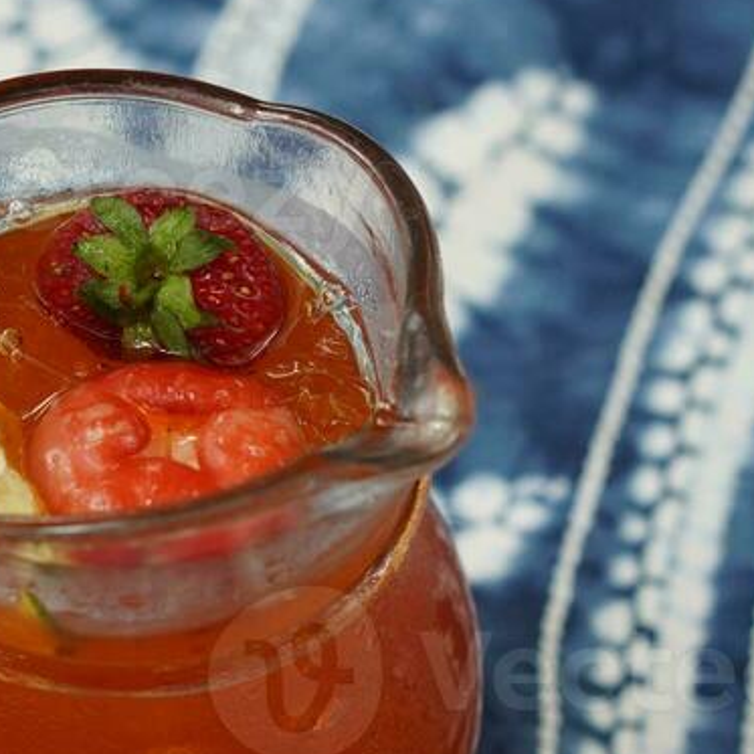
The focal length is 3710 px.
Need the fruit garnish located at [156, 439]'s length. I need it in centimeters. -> 3.5 cm
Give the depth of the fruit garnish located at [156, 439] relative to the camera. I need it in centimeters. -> 48.2 cm
